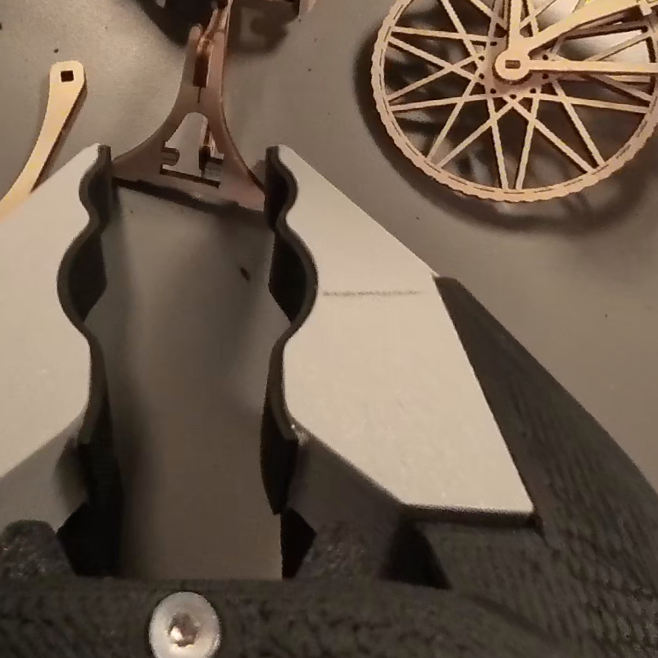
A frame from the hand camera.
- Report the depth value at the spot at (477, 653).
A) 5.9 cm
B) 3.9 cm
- A)
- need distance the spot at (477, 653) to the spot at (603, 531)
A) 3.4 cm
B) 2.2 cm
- B)
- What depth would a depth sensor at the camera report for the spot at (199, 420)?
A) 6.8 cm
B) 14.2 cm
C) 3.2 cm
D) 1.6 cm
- B)
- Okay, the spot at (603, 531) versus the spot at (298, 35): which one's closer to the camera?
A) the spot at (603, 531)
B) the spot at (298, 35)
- A)
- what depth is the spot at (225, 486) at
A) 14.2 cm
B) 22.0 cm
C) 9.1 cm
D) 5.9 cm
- A)
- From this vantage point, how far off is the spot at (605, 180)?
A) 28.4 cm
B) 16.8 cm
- B)
